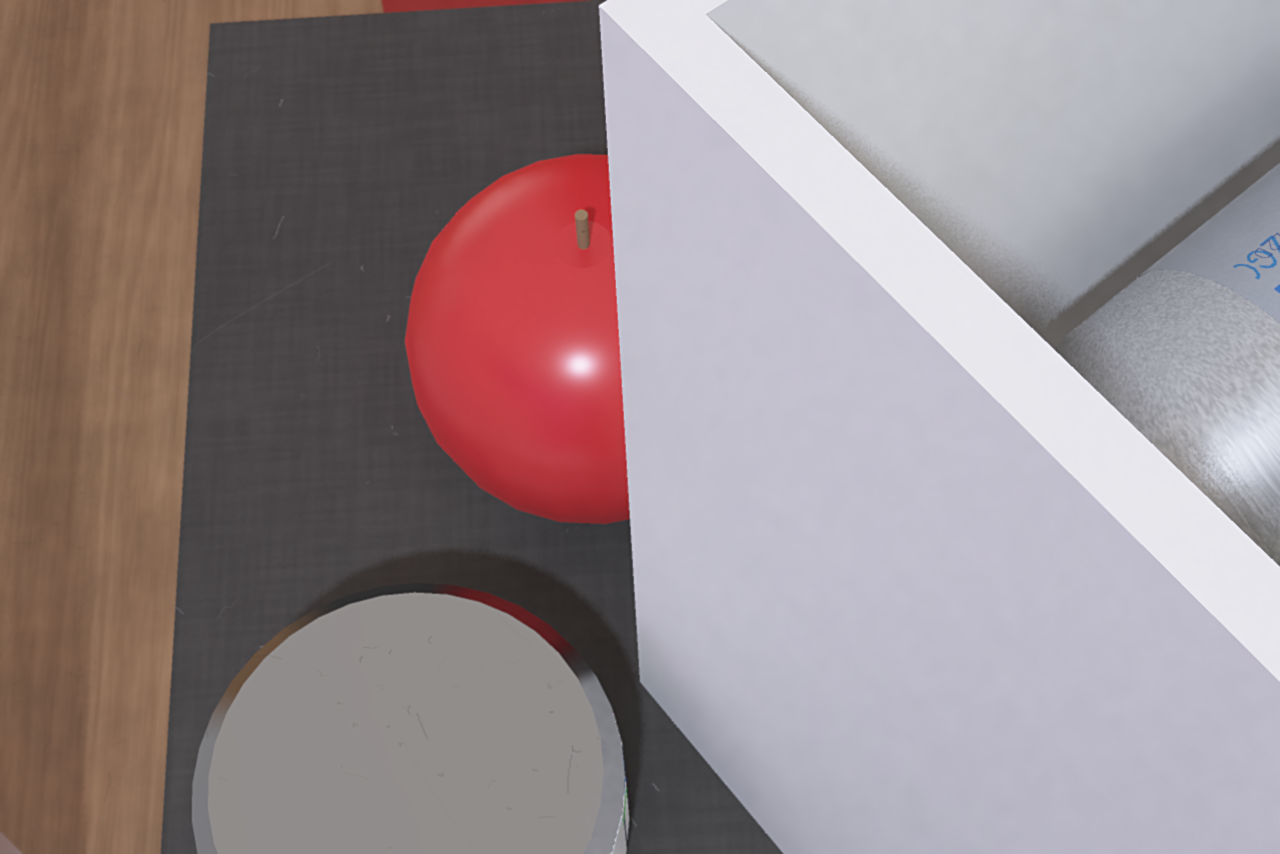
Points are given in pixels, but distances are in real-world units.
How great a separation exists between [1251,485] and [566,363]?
13.3cm

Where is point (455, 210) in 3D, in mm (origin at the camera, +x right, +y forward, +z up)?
(-46, 493, 54)

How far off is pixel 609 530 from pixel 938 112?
174 mm

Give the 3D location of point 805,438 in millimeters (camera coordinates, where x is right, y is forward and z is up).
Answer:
(22, 265, -2)

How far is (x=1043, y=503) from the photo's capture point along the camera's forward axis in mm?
216

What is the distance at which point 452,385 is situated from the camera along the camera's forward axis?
0.40 m

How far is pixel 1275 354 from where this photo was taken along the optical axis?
339 mm

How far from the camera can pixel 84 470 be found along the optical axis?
56.80 inches

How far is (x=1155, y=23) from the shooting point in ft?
1.08

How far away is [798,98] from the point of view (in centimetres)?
26.8

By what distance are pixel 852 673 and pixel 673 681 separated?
10.4 centimetres

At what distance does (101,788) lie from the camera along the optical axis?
132.6cm

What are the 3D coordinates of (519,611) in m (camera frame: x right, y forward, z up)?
(-0.025, 0.405, -0.038)

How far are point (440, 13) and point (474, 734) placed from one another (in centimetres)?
21.7

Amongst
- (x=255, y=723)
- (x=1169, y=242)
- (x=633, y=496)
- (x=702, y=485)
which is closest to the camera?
(x=702, y=485)

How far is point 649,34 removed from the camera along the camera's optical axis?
236 mm

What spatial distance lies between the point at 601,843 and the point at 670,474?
0.09m

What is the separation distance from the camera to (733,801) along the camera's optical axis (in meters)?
0.42

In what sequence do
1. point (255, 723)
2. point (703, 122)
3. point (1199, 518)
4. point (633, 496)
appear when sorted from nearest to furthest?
1. point (1199, 518)
2. point (703, 122)
3. point (633, 496)
4. point (255, 723)

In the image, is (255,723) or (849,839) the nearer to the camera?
(849,839)

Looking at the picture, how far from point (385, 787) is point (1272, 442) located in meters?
0.18

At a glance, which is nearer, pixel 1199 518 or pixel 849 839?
pixel 1199 518

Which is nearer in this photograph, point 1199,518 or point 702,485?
point 1199,518
